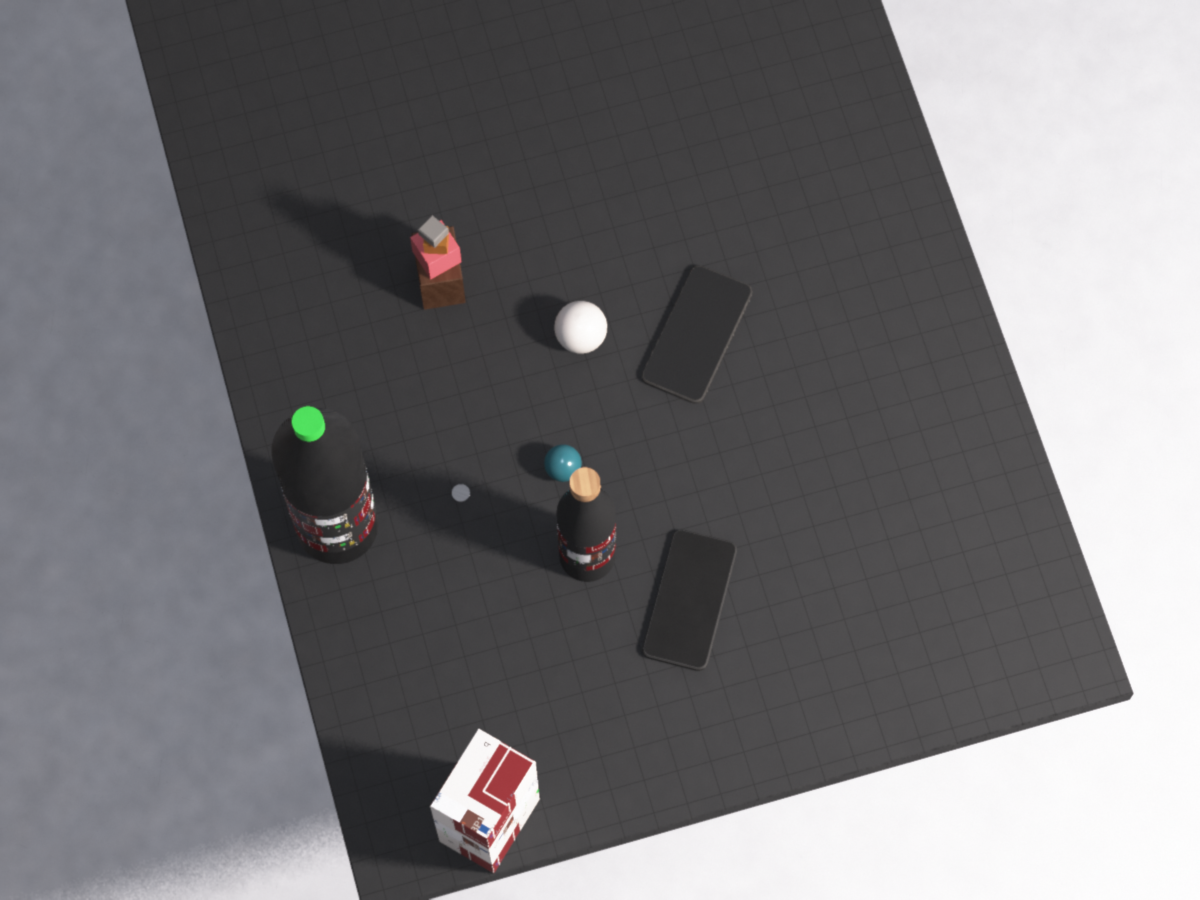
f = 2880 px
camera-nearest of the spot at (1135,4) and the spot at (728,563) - the spot at (728,563)
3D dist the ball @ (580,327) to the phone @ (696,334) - 0.13 m
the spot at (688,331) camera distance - 3.13 m
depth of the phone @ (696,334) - 3.13 m
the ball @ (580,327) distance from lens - 3.09 m
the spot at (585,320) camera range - 3.09 m
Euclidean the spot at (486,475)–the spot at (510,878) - 0.68 m
